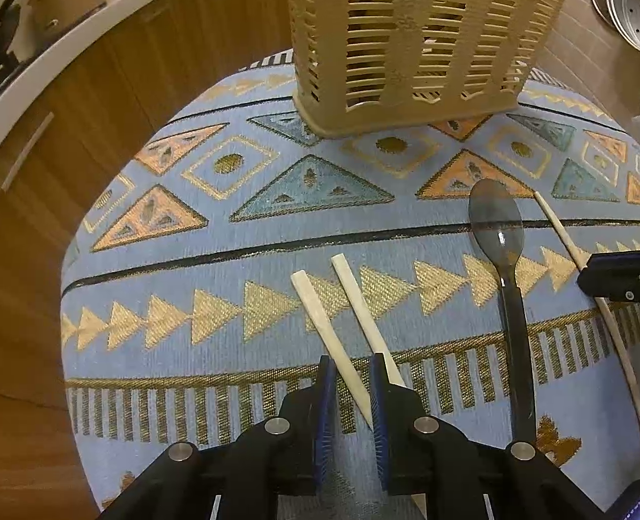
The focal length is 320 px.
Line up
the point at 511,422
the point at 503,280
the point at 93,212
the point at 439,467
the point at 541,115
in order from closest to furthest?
the point at 439,467 < the point at 511,422 < the point at 503,280 < the point at 93,212 < the point at 541,115

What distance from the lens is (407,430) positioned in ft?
0.239

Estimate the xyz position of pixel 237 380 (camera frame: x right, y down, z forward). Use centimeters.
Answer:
(-3.7, 5.2, 12.8)

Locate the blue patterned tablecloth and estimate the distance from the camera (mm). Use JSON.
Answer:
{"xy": [175, 267], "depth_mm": 156}

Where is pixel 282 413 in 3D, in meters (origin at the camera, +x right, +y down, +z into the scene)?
(-0.012, 0.045, 0.085)

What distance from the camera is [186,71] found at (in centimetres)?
72.2

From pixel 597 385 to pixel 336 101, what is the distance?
0.222 meters

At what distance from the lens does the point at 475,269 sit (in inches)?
5.73

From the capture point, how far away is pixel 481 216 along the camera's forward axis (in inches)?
5.99

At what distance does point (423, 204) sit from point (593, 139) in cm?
23.2

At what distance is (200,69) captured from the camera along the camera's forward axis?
81.0 cm

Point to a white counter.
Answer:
(22, 84)

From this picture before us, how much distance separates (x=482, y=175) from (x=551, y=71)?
34.54 inches

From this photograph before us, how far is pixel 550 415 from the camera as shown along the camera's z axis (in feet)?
0.351

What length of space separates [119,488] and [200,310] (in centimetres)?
10.8

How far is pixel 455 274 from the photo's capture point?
14.5 centimetres

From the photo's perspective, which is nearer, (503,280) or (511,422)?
(511,422)

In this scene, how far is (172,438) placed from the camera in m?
0.116

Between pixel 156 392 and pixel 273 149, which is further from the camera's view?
pixel 273 149
